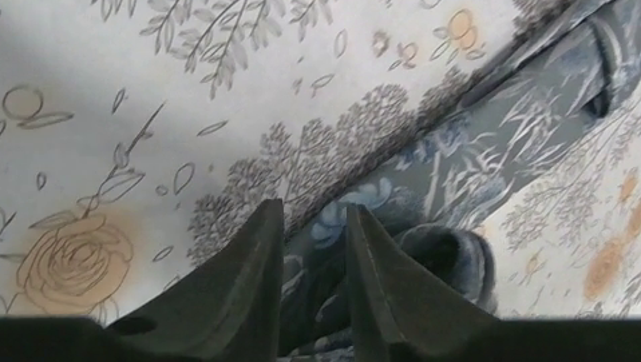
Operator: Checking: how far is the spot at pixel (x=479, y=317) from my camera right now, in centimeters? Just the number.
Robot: 7.8
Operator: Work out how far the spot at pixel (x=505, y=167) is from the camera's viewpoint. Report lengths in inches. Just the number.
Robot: 8.5
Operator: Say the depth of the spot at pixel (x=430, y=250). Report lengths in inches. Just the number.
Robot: 7.8
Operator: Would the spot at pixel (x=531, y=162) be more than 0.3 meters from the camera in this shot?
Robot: No
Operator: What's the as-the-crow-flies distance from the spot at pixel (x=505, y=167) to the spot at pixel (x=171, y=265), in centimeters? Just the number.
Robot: 12.7
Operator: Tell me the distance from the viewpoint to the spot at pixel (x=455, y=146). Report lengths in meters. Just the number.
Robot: 0.197
